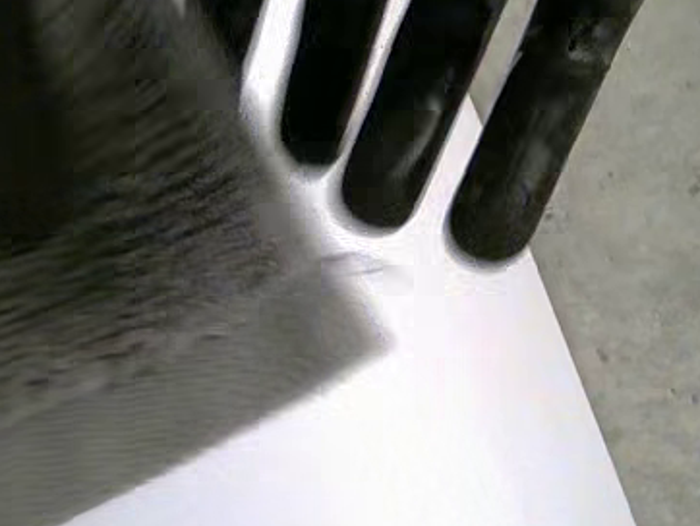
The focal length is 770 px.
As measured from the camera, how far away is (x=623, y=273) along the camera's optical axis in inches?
19.47

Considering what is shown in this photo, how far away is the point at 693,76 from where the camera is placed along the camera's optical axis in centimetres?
45.4

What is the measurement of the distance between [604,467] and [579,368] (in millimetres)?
63

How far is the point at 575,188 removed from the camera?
497mm

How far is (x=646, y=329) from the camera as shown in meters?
0.50

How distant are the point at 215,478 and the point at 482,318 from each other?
233mm

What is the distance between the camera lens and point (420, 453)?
291 mm

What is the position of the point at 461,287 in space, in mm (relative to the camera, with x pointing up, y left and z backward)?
(-12, -53, -385)

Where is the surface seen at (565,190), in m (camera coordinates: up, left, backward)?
(0.046, -0.134, -0.501)

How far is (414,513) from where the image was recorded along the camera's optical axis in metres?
0.27

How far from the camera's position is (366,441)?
0.850 feet

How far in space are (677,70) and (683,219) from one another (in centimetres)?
8.6

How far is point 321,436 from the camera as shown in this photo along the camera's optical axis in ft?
0.78

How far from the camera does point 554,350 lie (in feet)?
1.60

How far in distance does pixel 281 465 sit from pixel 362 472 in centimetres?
4.5

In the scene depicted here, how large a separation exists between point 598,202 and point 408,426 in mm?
260

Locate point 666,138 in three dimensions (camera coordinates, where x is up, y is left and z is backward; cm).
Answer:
(7.3, -18.2, -46.8)
